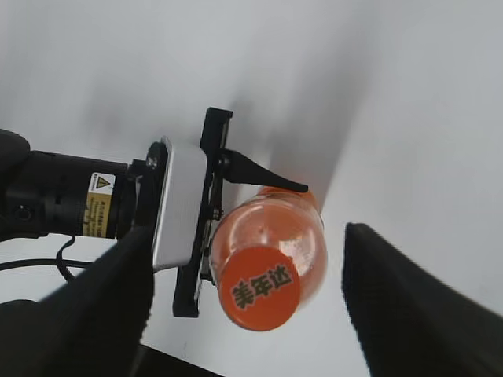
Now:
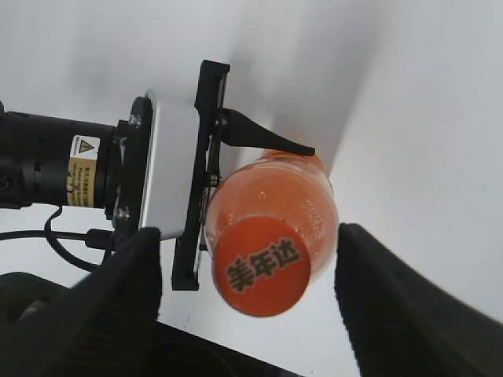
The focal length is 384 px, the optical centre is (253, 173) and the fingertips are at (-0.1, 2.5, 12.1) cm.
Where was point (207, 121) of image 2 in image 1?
[211, 160]
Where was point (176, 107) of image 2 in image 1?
[187, 150]
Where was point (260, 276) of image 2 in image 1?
[259, 296]
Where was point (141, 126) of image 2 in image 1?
[157, 167]
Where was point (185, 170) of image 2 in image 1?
[193, 205]
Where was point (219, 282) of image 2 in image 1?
[225, 301]
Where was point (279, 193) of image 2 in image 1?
[275, 227]
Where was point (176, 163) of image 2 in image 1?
[186, 199]
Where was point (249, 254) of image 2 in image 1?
[250, 278]
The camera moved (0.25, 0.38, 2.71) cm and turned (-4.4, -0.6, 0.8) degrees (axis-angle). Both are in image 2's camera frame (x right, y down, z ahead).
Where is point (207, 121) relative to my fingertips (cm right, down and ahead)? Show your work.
Same point in image 1: (211, 160)
Lens distortion: small
With the camera's turn undone = (211, 160) rotated by (4.4, 0.6, -0.8) degrees = (214, 131)
Shift in y = 131 - 121 = 10 px
Pixels from centre = 131 - 173 = -42 px
Depth = (focal length * move down - pixels from centre * move ahead) / shift = (384 * 0.38 - (-42) * 2.71) / 10 = (145.92 - (-113.82)) / 10 = 259.74 / 10 = 26.0 cm
Right of the camera = (x - centre x) * depth / focal length = (207 - 253) * 26.0 / 384 = -3.1 cm
Down from the camera = (y - centre y) * depth / focal length = (121 - 173) * 26.0 / 384 = -3.5 cm
Offset = (right, down, depth) - fingertips = (-3.1, -3.5, 26.0) - (-0.1, 2.5, 12.1) = (-3.0, -6.0, 13.9) cm
Between the fingers? no
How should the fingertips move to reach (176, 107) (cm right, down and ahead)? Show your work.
Same point in image 1: (187, 150)
Lens distortion: small
With the camera's turn undone = (187, 150) rotated by (4.4, 0.6, -0.8) degrees = (190, 121)
Shift in x = 190 - 176 = 14 px
Pixels from centre = 190 - 253 = -63 px
Depth = (focal length * move right - pixels from centre * move ahead) / shift = (384 * 0.25 - (-63) * 2.71) / 14 = (96 - (-170.73)) / 14 = 266.73 / 14 = 19.1 cm
Right of the camera = (x - centre x) * depth / focal length = (176 - 253) * 19.1 / 384 = -3.8 cm
Down from the camera = (y - centre y) * depth / focal length = (107 - 173) * 19.1 / 384 = -3.3 cm
Offset = (right, down, depth) - fingertips = (-3.8, -3.3, 19.1) - (-0.1, 2.5, 12.1) = (-3.7, -5.8, 7.0) cm
Between the fingers? no
